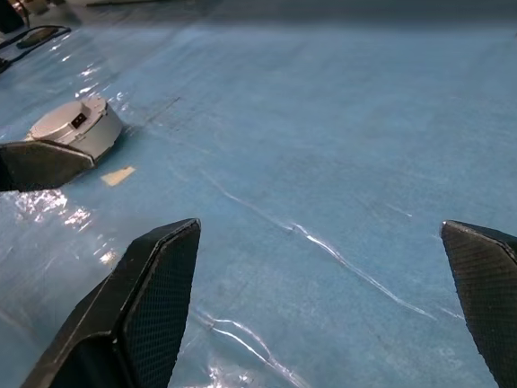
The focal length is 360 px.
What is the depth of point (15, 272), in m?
0.265
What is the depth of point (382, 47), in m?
0.349
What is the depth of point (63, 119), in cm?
33.9
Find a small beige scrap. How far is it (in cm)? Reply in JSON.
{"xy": [117, 172], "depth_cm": 32.6}
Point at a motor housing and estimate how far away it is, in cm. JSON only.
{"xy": [98, 139], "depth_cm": 34.0}
